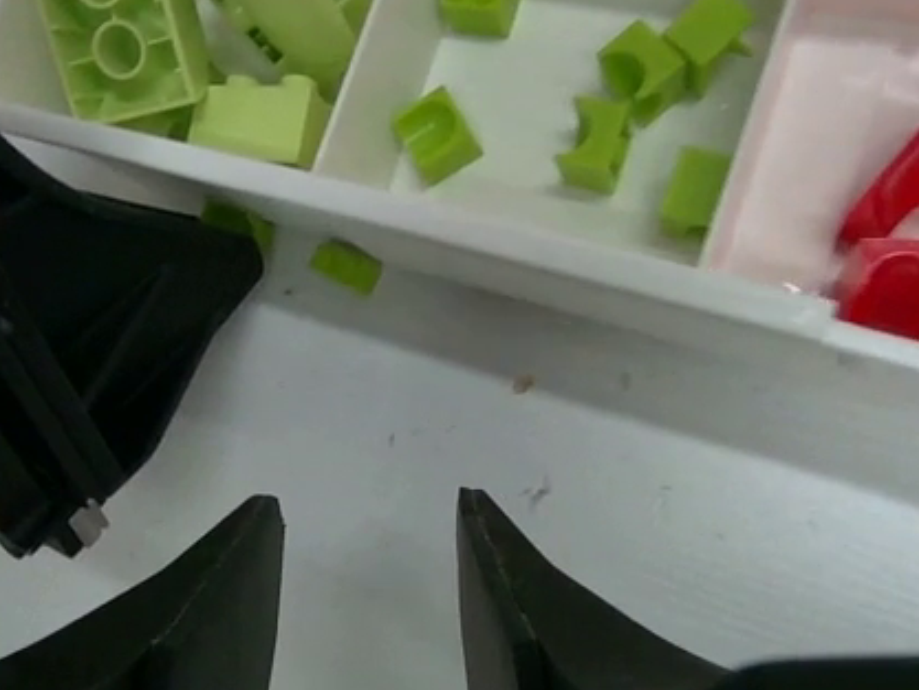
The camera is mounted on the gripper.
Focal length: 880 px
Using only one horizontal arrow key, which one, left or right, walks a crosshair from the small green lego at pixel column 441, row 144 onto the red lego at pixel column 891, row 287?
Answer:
right
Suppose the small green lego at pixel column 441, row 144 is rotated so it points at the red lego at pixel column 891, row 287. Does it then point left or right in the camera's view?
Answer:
right
